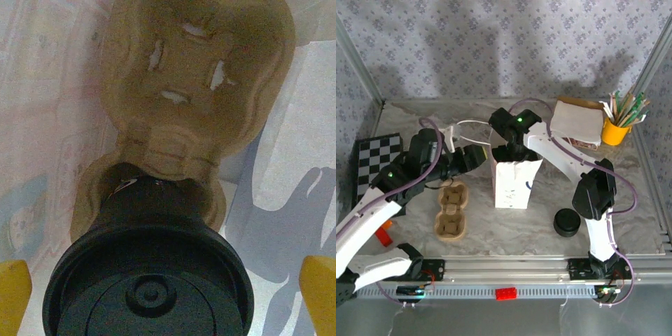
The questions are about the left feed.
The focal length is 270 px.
How far off is the surface at column 4, row 322 from whoever took this picture (centimetres)? Roughly is fine. about 8 cm
how far is it the surface at column 4, row 322 to the surface at column 325, row 297
Answer in centimetres. Roughly is fine. about 10 cm
How far from the camera would you say the surface at column 7, row 299 is (centimetres)? Roughly is fine. about 8 cm
Can you estimate how far the surface at column 7, row 299 is from the surface at column 324, row 269 (centimetres)? Roughly is fine. about 10 cm
The surface at column 324, row 269 is how far from the camera (centimetres)? Roughly is fine. about 8 cm
i need the depth for the surface at column 325, row 297
Answer in centimetres. Roughly is fine. about 8 cm
